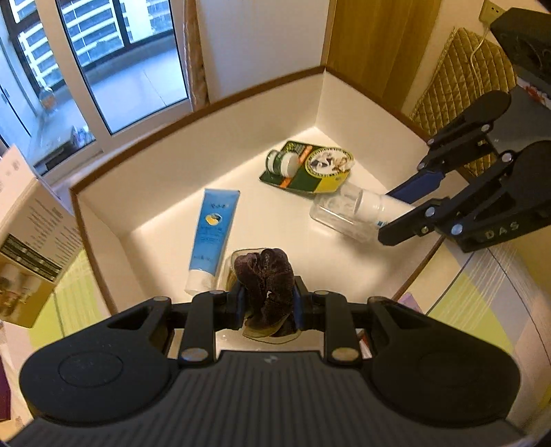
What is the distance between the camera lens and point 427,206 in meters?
0.143

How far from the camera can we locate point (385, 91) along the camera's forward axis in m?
0.709

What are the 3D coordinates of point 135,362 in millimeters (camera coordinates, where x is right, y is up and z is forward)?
(-34, -37, 51)

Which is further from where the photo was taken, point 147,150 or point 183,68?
point 183,68

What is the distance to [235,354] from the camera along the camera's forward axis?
0.061 meters

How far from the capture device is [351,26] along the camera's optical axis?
1.385 ft

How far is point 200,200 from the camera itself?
12.57 inches

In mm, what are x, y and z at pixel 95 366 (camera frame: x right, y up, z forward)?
(-44, -37, 45)

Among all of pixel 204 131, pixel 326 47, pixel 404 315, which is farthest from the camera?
pixel 326 47

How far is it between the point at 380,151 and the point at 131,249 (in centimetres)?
34.3

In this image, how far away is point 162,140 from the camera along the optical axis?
0.229 metres

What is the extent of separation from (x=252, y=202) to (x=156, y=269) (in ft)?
0.470

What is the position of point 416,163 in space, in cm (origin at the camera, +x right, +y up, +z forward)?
(17.7, 6.8, 27.1)

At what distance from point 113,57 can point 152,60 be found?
479 mm

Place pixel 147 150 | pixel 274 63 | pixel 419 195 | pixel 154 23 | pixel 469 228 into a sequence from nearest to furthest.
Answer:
pixel 469 228, pixel 419 195, pixel 147 150, pixel 274 63, pixel 154 23

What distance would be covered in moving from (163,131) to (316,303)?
8.39 inches

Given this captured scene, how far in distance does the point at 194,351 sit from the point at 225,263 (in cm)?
20.8

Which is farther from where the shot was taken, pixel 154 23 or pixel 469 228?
pixel 154 23

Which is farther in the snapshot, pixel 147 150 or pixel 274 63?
pixel 274 63

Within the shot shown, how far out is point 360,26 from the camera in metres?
0.433

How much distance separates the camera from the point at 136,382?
0.147 ft

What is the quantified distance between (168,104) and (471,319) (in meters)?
1.962

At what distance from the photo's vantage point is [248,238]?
0.973 feet
